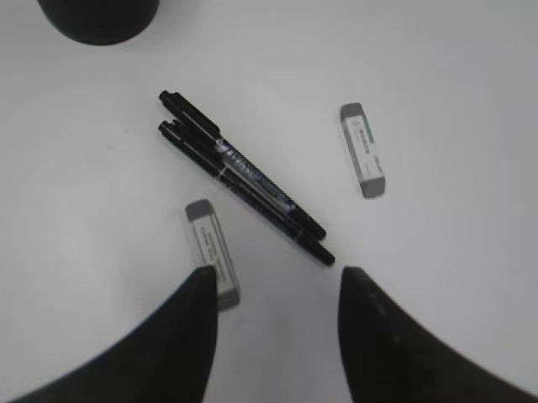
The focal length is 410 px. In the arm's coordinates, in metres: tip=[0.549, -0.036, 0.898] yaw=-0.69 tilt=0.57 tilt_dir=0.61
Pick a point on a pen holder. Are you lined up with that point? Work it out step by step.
Pen holder: at (88, 21)
Spot straight below the gripper: (235, 282)
Error right in the picture ≈ -0.093 m
Error up in the picture ≈ 0.153 m
Picture right, in the arm's axes = (cos(yaw), sin(yaw)) = (cos(-0.69), sin(-0.69)) = (0.771, -0.637)
Picture up, in the arm's axes = (-sin(yaw), cos(yaw)) = (0.637, 0.771)
Move = error right * picture right + error up * picture up = -0.093 * (0.771, -0.637) + 0.153 * (0.637, 0.771) = (0.026, 0.177) m
New position = tip + move = (0.549, -0.036) + (0.026, 0.177) = (0.575, 0.141) m
Distance to move = sqrt(0.026^2 + 0.177^2) = 0.179 m
Lined up (within 0.02 m)? 0.179 >= 0.02, so no
